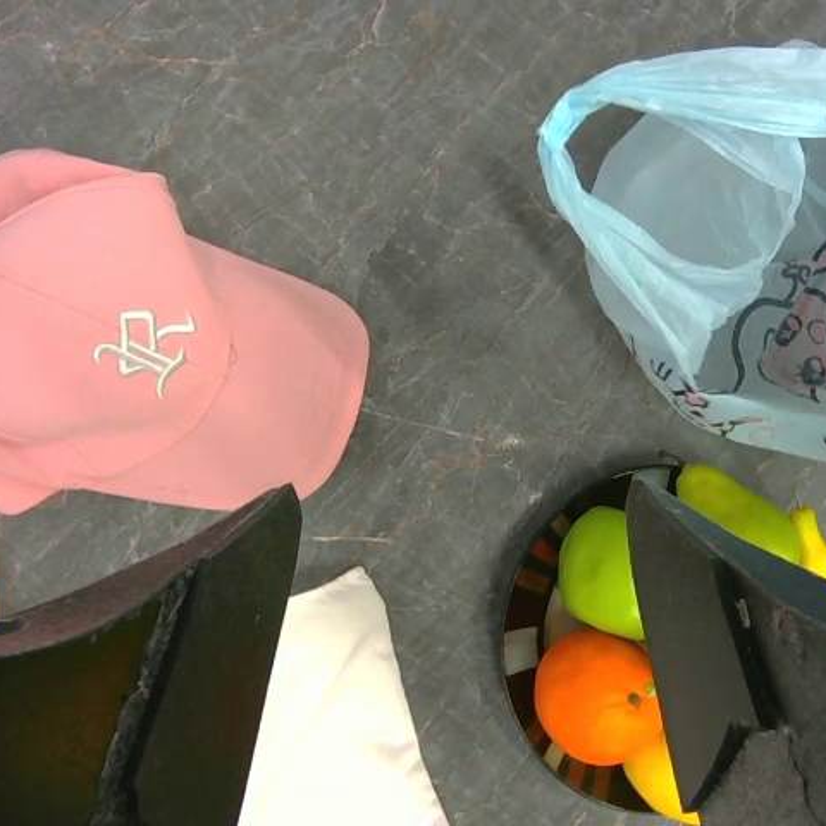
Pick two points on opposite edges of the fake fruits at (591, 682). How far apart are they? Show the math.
Physical size ≈ 7.7 cm
Edges: (580, 628), (609, 767)
Size in the image = √((609 - 580)² + (767 - 628)²) = 142 px
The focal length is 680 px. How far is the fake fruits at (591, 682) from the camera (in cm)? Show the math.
Depth = focal length × physical size / size in the image = 680 × 7.7 / 142 = 36.9 cm
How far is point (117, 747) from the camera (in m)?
0.072
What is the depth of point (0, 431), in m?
0.327
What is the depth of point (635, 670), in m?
0.381
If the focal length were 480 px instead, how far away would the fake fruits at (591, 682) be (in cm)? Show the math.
Depth = focal length × physical size / size in the image = 480 × 7.7 / 142 = 26.0 cm
